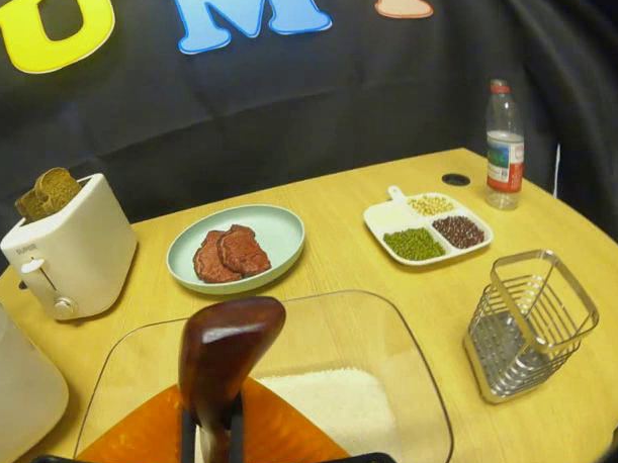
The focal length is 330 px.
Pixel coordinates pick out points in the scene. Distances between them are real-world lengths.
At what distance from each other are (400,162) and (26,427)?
811 millimetres

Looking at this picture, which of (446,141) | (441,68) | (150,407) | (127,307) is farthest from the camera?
(446,141)

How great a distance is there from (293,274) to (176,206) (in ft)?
1.531

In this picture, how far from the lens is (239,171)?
0.750 m

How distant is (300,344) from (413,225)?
0.253 meters

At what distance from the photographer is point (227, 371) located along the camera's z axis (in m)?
0.088

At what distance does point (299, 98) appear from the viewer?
697mm

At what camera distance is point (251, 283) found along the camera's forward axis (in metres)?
0.396

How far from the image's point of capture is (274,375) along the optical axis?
28.8 cm

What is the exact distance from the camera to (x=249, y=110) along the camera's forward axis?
68.5cm

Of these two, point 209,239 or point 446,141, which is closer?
point 209,239

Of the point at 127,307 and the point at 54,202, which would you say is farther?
the point at 127,307

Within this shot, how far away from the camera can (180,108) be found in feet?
2.109

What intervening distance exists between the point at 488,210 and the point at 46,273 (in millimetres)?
671

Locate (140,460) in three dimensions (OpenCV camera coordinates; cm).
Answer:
(-4.2, 7.6, 6.3)

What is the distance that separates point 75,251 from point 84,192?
117 mm

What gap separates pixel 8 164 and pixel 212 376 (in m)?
0.888

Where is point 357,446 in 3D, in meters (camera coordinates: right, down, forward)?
(0.056, 0.192, 0.211)

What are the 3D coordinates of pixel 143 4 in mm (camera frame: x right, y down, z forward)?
(-309, -593, 490)

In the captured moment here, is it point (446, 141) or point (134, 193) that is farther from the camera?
point (446, 141)

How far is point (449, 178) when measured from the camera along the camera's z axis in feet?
1.986

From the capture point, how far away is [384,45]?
0.668 meters

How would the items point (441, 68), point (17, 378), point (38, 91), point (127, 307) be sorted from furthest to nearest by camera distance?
1. point (441, 68)
2. point (38, 91)
3. point (127, 307)
4. point (17, 378)
